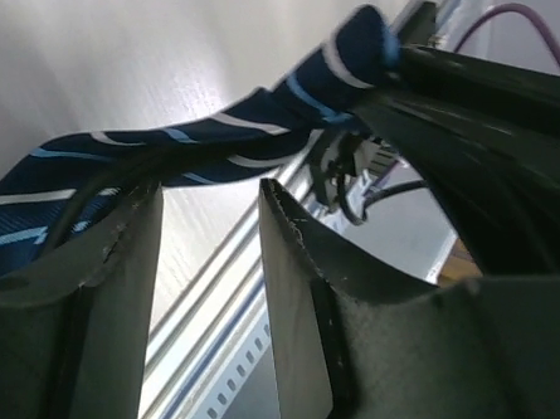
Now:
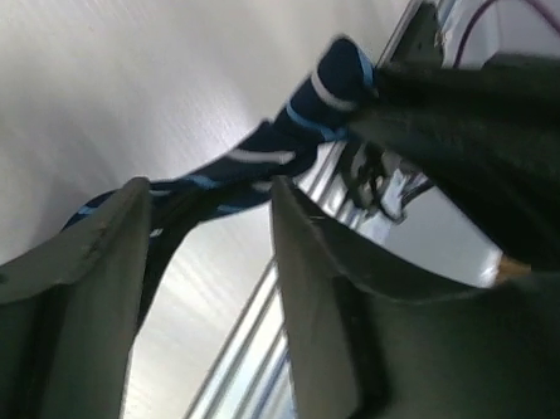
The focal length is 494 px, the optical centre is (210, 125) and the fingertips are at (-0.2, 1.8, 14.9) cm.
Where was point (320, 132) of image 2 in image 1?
[319, 111]
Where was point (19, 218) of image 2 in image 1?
out of view
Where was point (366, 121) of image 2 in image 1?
[376, 106]
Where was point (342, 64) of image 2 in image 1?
[364, 38]
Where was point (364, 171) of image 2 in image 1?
[334, 166]
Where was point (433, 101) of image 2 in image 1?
[450, 97]
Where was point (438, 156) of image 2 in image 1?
[447, 159]
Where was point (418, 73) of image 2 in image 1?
[445, 63]
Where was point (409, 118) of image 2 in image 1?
[425, 110]
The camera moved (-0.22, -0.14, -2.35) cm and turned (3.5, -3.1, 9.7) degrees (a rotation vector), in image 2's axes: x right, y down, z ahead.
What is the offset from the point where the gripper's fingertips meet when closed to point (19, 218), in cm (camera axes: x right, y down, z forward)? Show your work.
In image 1: out of view, so can't triangulate
Depth by eye ≈ 18.0 cm
Right of the camera = (x − centre x) × depth / focal length = (19 − 210) × 18.0 / 494 = -7.0 cm
Down from the camera = (y − centre y) × depth / focal length = (218 − 125) × 18.0 / 494 = 3.4 cm
Offset = (right, down, depth) − fingertips = (-7.0, 3.4, 18.0) − (-0.2, 1.8, 14.9) = (-6.8, 1.6, 3.1) cm
Would the fingertips close on that exact spot? no
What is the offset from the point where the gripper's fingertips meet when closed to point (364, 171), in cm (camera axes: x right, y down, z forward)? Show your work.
In image 1: (334, 166)
Lens distortion: small
Corrected for the turn = (334, 166) rotated by (-3.5, 3.1, -9.7) degrees = (371, 173)
Disparity in x = 371 − 364 = 7 px, too small to triangulate
Depth by eye ≈ 36.3 cm
Right of the camera = (x − centre x) × depth / focal length = (364 − 210) × 36.3 / 494 = 11.3 cm
Down from the camera = (y − centre y) × depth / focal length = (171 − 125) × 36.3 / 494 = 3.4 cm
Offset = (right, down, depth) − fingertips = (11.3, 3.4, 36.3) − (-0.2, 1.8, 14.9) = (11.5, 1.6, 21.4) cm
Would the fingertips close on that exact spot? no
